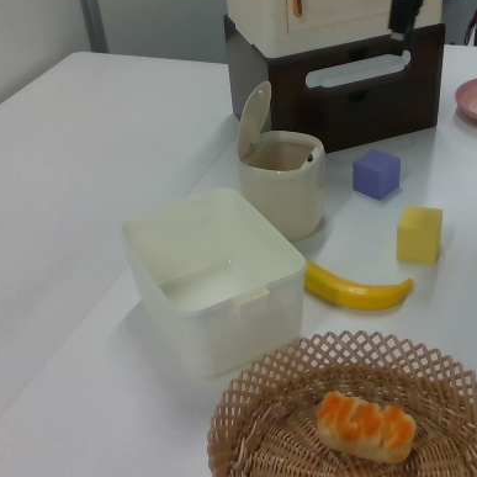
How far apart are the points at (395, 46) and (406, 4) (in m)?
0.079
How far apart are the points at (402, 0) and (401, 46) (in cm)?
8.4
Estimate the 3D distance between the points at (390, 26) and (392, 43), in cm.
3.6
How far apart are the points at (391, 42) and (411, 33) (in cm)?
5.7
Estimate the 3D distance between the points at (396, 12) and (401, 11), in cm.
0.7
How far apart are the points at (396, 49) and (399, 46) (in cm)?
0.8
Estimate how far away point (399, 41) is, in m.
1.039
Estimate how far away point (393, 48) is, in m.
1.048
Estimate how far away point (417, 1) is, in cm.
100.9
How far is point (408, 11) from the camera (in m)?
0.984
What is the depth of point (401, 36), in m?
1.034
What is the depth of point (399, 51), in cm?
105.0
